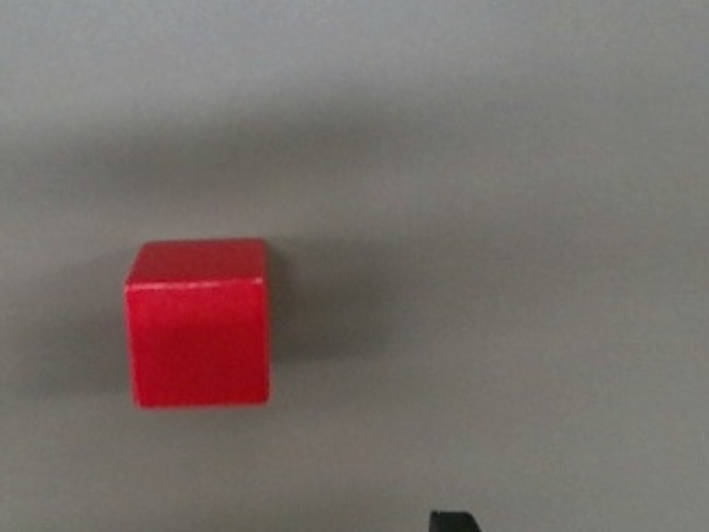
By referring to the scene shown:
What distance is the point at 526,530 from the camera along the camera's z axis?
39.1cm

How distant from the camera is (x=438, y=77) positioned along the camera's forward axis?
0.325 metres

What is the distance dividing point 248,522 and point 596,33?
9.66 inches

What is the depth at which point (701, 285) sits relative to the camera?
365mm

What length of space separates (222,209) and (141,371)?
0.241ft

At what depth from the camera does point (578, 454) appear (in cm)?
38.2

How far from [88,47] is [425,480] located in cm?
22.8

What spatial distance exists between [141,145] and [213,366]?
0.296 feet

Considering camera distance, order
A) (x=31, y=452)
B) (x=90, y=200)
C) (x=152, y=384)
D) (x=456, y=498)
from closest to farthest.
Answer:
1. (x=152, y=384)
2. (x=90, y=200)
3. (x=31, y=452)
4. (x=456, y=498)

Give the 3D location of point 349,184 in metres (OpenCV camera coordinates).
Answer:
(-0.003, -0.032, 0.334)

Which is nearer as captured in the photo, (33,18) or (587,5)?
(33,18)

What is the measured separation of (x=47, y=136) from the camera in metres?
0.312

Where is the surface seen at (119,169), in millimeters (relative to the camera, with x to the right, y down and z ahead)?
(-92, -37, 320)

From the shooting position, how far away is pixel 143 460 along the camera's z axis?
14.14 inches

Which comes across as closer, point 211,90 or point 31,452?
point 211,90

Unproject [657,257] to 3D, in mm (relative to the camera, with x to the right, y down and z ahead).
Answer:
(119, -4, 359)

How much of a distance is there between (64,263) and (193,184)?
6.2 cm

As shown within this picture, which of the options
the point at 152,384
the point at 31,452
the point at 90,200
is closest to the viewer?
the point at 152,384

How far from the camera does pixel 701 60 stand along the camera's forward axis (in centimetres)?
33.6

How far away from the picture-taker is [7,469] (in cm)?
35.2

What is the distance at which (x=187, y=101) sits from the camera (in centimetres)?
31.5

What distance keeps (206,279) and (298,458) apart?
0.366 ft

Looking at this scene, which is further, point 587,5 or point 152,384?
point 587,5
